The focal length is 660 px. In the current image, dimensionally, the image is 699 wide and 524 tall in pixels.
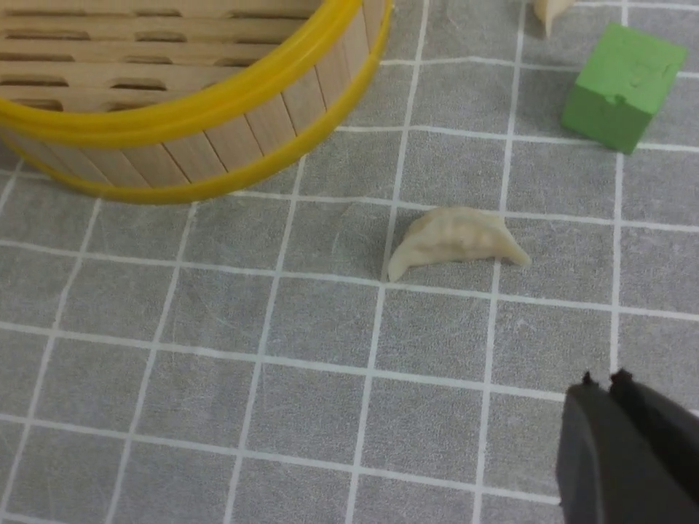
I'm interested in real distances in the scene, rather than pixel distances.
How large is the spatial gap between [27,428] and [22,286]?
0.223 ft

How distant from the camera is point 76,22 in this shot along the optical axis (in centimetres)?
33.5

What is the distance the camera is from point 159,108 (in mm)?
260

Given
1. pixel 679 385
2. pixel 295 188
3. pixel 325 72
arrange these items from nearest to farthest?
pixel 679 385
pixel 325 72
pixel 295 188

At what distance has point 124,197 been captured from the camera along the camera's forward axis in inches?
12.54

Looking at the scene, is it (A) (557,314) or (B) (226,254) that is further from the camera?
(B) (226,254)

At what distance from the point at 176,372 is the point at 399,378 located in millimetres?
97

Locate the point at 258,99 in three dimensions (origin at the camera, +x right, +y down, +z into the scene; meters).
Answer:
(-0.037, -0.066, 0.270)

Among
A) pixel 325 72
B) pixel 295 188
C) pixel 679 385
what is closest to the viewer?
pixel 679 385

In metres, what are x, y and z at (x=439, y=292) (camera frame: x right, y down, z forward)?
(0.039, 0.013, 0.286)

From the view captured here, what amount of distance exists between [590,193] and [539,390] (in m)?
0.092

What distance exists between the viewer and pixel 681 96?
30.5cm

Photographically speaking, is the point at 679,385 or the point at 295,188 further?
the point at 295,188

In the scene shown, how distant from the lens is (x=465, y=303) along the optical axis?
28.3 cm

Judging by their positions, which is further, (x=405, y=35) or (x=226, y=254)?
(x=405, y=35)

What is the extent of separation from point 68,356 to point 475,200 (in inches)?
7.75

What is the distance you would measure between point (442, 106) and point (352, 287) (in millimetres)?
99

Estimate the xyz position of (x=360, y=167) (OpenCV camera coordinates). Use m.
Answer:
(0.005, -0.045, 0.313)

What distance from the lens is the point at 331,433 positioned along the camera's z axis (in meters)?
0.270

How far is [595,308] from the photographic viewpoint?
275mm

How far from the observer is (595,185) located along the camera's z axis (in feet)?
0.967

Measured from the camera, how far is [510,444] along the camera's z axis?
259 mm

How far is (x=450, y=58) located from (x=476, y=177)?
66 millimetres
